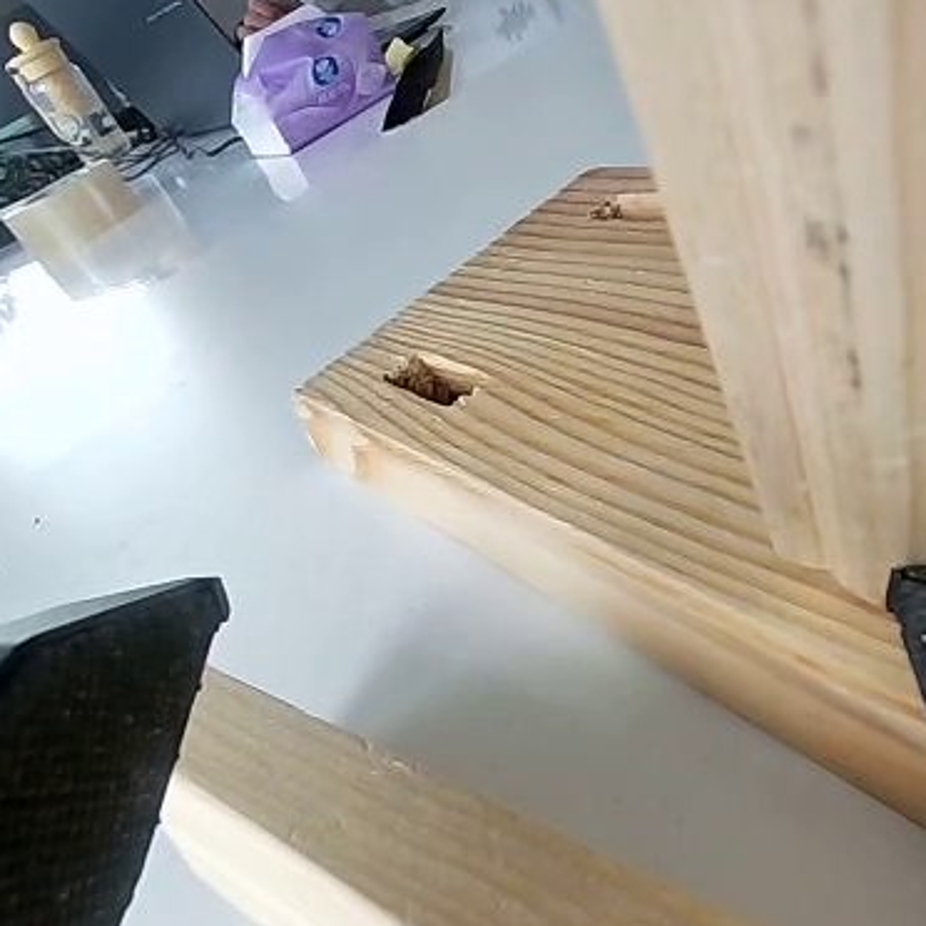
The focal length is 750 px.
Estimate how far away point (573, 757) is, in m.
0.130
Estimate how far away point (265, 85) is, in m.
0.596
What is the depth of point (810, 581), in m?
0.114
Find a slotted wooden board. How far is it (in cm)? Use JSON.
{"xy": [588, 469], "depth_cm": 14.8}
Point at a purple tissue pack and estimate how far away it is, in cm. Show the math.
Location: (317, 70)
Edges: (233, 114), (375, 36)
Size in the image = √((375 − 233)² + (114 − 36)²) = 162 px
True size ≈ 13.1 cm
Distance = focal length × true size / size in the image = 750 × 13.1 / 162 = 60.6 cm
